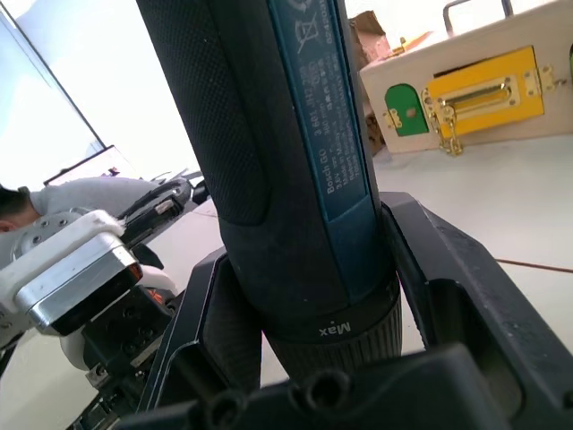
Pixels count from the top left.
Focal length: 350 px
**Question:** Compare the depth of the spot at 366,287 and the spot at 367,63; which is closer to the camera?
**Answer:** Pretty sure it's the spot at 366,287.

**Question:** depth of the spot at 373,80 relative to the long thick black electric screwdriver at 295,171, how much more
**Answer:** Approximately 40.6 cm.

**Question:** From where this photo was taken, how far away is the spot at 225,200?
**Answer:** That's 6.5 cm.

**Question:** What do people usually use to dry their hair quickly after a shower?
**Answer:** A hair dryer

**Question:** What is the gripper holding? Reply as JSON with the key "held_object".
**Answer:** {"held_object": "black and blue electric screwdriver"}

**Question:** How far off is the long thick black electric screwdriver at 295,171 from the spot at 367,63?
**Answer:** roughly 60.3 cm

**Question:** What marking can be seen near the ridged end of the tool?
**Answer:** The word "Max" is printed there in light letters.

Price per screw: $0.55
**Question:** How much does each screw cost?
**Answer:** Each screw costs $0.55.

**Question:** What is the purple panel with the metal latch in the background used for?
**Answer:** The panel with the metal latch is yellow, not purple, and it looks like a small door fastened by the latch.

